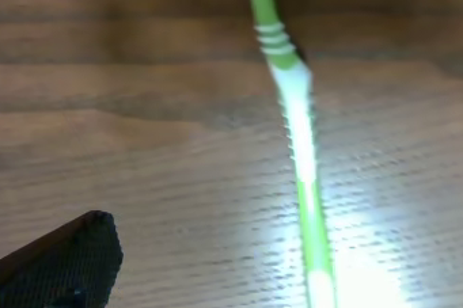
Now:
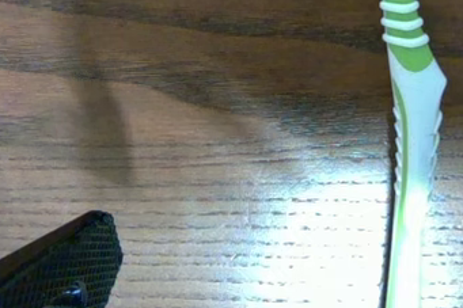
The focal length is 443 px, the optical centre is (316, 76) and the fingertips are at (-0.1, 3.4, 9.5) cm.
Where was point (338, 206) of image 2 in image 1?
[258, 179]
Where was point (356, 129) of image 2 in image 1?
[259, 119]
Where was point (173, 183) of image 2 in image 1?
[132, 181]
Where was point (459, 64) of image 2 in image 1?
[325, 63]
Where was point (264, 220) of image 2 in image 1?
[204, 198]
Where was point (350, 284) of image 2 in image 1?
[279, 238]
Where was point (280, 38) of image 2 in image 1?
[195, 62]
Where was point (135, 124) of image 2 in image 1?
[99, 139]
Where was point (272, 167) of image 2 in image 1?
[204, 157]
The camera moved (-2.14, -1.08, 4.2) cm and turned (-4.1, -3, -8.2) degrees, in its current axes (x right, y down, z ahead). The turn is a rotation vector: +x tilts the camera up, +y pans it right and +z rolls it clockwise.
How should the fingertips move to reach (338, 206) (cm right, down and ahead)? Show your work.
Match in image 1: (258, 179)
Lens distortion: small
Corrected for the turn = (258, 179) rotated by (4.1, 3, 8.2) degrees = (270, 138)
Shift in x = 270 − 338 = -68 px
Pixels from centre = 270 − 316 = -46 px
Depth = (focal length × move right − pixels from centre × move ahead) ÷ shift = (443 × (-2.14) − (-46) × 4.2) ÷ (-68) = (-948.02 − (-193.2)) ÷ (-68) = -754.82 ÷ (-68) = 11.1 cm
Right of the camera = (x − centre x) × depth ÷ focal length = (338 − 316) × 11.1 ÷ 443 = 0.6 cm
Down from the camera = (y − centre y) × depth ÷ focal length = (206 − 76) × 11.1 ÷ 443 = 3.3 cm
From the fingertips = (right, down, depth) − fingertips = (0.6, 3.3, 11.1) − (-0.1, 3.4, 9.5) = (0.7, -0.1, 1.6) cm
Between the fingers? maybe
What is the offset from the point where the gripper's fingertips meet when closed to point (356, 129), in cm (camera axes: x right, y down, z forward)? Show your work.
Match in image 1: (259, 119)
Lens distortion: small
Corrected for the turn = (259, 119) rotated by (4.1, 3, 8.2) degrees = (279, 80)
Shift in x = 279 − 356 = -77 px
Pixels from centre = 279 − 316 = -37 px
Depth = (focal length × move right − pixels from centre × move ahead) ÷ shift = (443 × (-2.14) − (-37) × 4.2) ÷ (-77) = (-948.02 − (-155.4)) ÷ (-77) = -792.62 ÷ (-77) = 10.3 cm
Right of the camera = (x − centre x) × depth ÷ focal length = (356 − 316) × 10.3 ÷ 443 = 0.9 cm
Down from the camera = (y − centre y) × depth ÷ focal length = (129 − 76) × 10.3 ÷ 443 = 1.2 cm
From the fingertips = (right, down, depth) − fingertips = (0.9, 1.2, 10.3) − (-0.1, 3.4, 9.5) = (1.0, -2.2, 0.8) cm
Between the fingers? no
